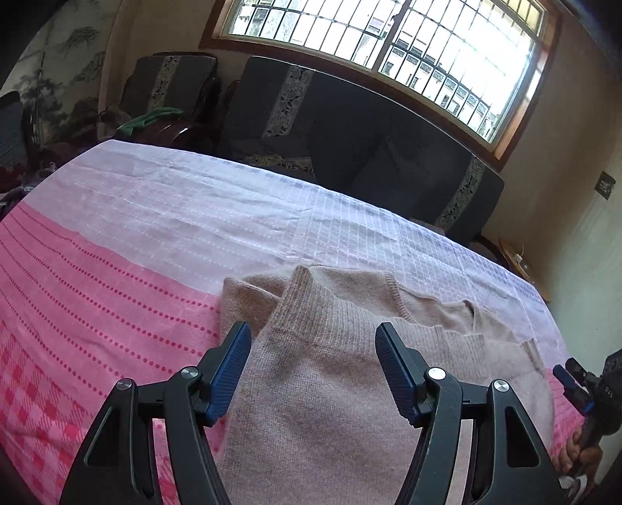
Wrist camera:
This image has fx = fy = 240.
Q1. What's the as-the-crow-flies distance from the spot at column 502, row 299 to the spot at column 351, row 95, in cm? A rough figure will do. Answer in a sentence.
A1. distance from the spot at column 502, row 299 to the spot at column 351, row 95 is roughly 101 centimetres

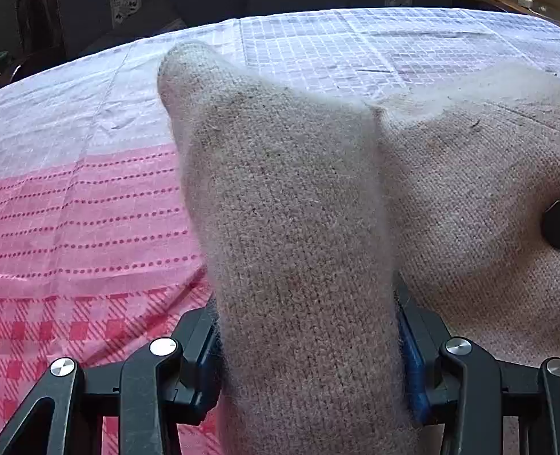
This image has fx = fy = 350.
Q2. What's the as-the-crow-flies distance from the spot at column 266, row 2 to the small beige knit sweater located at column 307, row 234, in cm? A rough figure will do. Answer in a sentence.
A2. distance from the spot at column 266, row 2 to the small beige knit sweater located at column 307, row 234 is roughly 113 centimetres

